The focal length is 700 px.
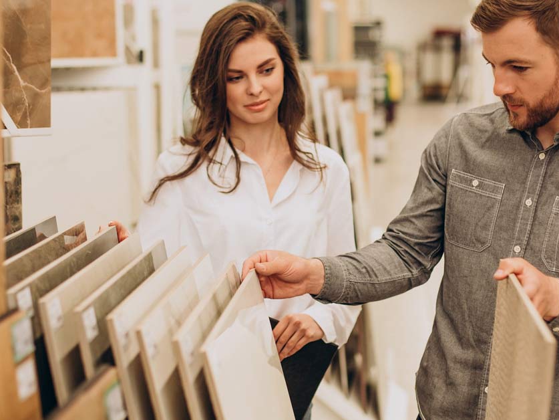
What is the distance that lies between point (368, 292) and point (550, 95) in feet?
1.95

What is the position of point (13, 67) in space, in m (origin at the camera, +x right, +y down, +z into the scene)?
(-0.53, -0.28, 1.42)

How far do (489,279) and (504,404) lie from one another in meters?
0.43

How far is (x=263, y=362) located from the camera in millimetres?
1240

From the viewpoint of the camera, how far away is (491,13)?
141cm

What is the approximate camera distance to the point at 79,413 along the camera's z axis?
2.62ft

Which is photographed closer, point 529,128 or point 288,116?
point 529,128

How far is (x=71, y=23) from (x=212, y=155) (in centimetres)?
74

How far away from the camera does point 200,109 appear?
205cm

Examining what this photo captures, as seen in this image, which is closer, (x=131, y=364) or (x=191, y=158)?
(x=131, y=364)

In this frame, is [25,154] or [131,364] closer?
[131,364]

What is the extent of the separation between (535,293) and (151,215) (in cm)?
114

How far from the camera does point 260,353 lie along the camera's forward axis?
1229 mm

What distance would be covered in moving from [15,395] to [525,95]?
112 centimetres

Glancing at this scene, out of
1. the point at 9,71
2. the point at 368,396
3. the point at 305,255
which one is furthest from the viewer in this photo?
the point at 368,396

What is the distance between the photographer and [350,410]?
330cm

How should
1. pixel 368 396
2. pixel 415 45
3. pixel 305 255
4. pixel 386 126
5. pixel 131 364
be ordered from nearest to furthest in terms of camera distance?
1. pixel 131 364
2. pixel 305 255
3. pixel 368 396
4. pixel 386 126
5. pixel 415 45

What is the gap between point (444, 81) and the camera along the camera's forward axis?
81.3 feet

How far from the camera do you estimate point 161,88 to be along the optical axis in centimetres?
341

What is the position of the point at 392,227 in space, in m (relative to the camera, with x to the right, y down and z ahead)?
(0.28, 0.04, 1.74)

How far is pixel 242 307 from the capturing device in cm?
118

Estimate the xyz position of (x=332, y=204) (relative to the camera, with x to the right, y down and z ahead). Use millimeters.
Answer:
(153, -17, 2041)

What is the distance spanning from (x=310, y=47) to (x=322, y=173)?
7400 mm
